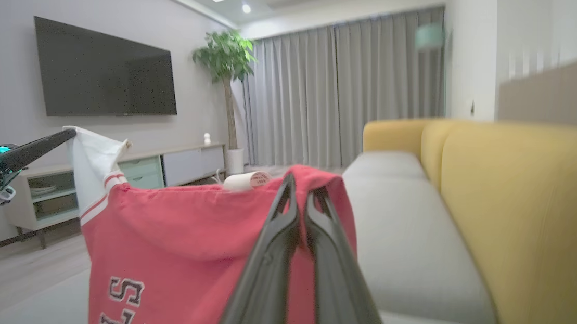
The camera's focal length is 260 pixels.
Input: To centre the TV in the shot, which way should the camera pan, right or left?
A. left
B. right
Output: A
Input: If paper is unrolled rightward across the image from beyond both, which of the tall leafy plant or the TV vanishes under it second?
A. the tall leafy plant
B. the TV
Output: A
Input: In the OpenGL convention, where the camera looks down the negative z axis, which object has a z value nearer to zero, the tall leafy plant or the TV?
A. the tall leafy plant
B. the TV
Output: B
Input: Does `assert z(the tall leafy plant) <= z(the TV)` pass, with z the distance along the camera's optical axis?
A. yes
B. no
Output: B
